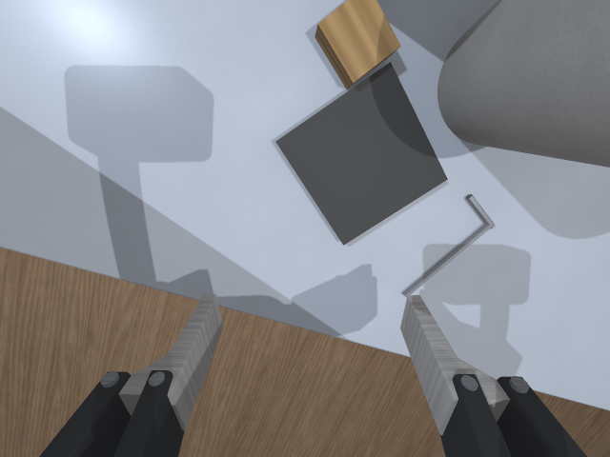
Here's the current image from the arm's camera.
The estimated depth of the hex key at (458, 249) from the camera is 6.0 inches.
From where the picture was taken, the block at (356, 39) is about 4.4 inches away.
Along the camera's viewing axis, the point at (259, 242) is 5.8 inches out.
Relative to the camera, the point at (360, 199) sits at a depth of 5.4 inches.
Of the tile at (364, 155) and the cup at (533, 80), the more remote from the camera is the tile.
Looking through the camera, the point at (356, 155) is about 5.2 inches away.
